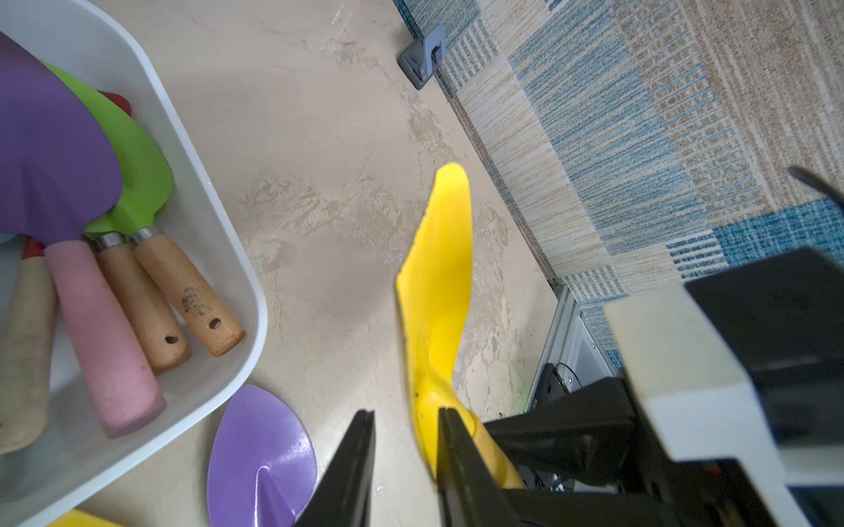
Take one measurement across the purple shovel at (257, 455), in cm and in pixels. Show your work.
True size ≈ 7.2 cm
Edge pixels: (210, 455), (314, 455)
Apparent size = 314 - 210 = 104 px
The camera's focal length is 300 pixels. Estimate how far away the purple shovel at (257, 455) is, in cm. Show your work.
Distance = focal length * true size / apparent size = 300 * 7.2 / 104 = 20.8 cm
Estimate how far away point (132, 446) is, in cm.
13.5
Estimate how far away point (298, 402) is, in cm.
24.0
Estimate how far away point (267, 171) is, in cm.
28.3
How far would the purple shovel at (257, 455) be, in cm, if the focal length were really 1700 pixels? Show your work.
Distance = focal length * true size / apparent size = 1700 * 7.2 / 104 = 117.7 cm
